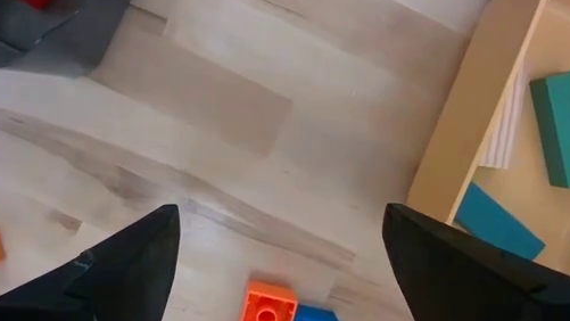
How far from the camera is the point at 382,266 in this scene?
0.846ft

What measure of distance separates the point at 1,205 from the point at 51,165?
0.142 ft

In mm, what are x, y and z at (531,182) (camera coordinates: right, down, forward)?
(167, 15, 262)

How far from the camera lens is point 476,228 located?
0.799ft

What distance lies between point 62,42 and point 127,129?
7.4 cm

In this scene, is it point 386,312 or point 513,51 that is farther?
point 386,312

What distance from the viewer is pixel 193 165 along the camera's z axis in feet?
0.794

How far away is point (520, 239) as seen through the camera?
0.806 feet

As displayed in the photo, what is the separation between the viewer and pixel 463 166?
18.4cm

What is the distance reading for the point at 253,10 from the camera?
24.1 centimetres

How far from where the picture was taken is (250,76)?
0.243 m

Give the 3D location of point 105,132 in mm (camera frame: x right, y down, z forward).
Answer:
(-119, -18, 235)

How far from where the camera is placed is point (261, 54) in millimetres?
243

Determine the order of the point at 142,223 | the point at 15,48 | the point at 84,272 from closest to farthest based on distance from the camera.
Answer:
the point at 84,272
the point at 142,223
the point at 15,48

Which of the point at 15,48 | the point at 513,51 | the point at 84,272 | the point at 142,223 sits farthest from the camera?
the point at 15,48

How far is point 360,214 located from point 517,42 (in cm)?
13.1

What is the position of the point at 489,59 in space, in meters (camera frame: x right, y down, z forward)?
(0.109, -0.054, 0.206)

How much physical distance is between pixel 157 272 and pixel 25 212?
8.15 inches

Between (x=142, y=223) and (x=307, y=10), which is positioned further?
(x=307, y=10)

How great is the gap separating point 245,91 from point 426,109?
0.122m

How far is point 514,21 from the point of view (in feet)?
0.636

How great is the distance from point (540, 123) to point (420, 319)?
222 mm

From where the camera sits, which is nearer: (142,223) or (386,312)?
(142,223)
